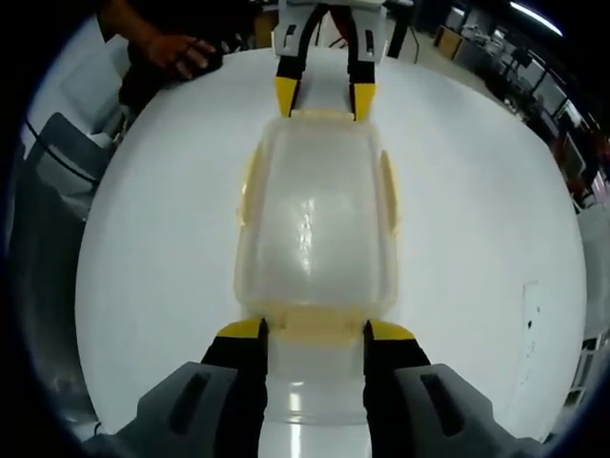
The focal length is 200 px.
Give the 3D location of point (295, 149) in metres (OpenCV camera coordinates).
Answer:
(-0.014, -0.071, 0.163)

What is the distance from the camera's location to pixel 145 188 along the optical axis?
15.3cm

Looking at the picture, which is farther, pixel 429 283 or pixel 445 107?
pixel 445 107

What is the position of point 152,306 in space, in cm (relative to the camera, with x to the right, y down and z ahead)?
(-13.1, 6.1, 11.7)

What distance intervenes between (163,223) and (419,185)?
0.752 ft

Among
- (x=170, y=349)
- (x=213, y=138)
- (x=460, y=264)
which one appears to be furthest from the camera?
(x=213, y=138)

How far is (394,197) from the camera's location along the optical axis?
0.491 ft

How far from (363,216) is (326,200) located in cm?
2.9

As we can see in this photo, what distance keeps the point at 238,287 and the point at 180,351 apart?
0.074m

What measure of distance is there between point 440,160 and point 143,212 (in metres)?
0.306

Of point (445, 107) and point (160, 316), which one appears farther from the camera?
point (445, 107)

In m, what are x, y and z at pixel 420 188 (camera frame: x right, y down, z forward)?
(0.096, -0.039, 0.159)

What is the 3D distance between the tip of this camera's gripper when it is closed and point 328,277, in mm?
26

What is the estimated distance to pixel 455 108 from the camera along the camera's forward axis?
0.723 feet

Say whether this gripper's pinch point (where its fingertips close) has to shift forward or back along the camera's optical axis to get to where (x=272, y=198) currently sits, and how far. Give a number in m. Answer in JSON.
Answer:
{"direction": "forward", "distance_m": 0.019}

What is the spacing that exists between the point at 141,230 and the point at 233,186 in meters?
0.102

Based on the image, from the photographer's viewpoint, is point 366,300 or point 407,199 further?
point 407,199

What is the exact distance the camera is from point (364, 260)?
0.434ft

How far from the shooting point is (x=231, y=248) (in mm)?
136

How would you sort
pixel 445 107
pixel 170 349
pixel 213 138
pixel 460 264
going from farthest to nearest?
pixel 445 107
pixel 213 138
pixel 460 264
pixel 170 349

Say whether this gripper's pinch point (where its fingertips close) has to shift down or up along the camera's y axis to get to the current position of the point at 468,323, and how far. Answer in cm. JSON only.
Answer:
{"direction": "down", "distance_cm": 2.2}

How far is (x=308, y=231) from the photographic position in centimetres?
13.9

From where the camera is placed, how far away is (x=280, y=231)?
0.139 meters

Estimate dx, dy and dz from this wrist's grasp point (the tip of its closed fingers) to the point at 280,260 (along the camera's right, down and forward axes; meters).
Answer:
(-0.032, -0.037, 0.004)

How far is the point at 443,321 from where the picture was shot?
0.121 m

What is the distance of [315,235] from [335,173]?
0.054 metres

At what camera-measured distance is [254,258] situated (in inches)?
5.20
